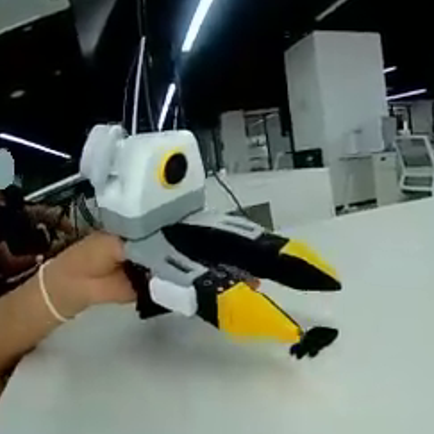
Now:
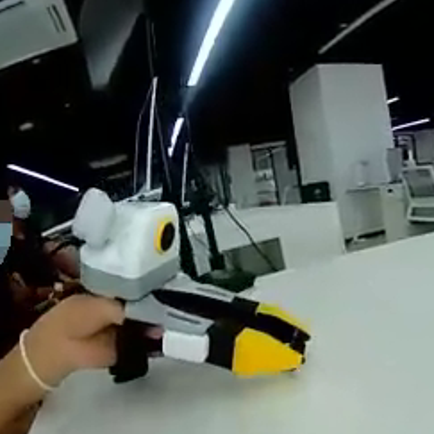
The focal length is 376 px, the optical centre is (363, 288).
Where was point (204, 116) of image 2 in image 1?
[196, 82]
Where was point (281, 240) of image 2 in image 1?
[270, 205]
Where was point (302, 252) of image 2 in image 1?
[292, 218]
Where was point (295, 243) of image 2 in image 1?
[285, 209]
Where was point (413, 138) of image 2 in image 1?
[409, 108]
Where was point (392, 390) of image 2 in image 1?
[385, 358]
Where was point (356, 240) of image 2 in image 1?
[347, 207]
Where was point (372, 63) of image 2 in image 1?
[369, 31]
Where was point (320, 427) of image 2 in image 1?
[309, 397]
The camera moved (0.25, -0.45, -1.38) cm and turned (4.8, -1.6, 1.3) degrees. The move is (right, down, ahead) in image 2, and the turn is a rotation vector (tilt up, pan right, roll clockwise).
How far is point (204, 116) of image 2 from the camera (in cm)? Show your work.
Match in image 1: (196, 82)
Lens distortion: too large to triangulate
Estimated depth ~ 496.1 cm
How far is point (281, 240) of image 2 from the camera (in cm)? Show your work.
Match in image 1: (270, 205)
Lens distortion: small
Corrected for the turn = (270, 205) rotated by (-4.8, 1.6, -1.3) degrees = (281, 240)
Shift in x = 281 - 281 = 0 px, too small to triangulate
Estimated depth ~ 202.4 cm
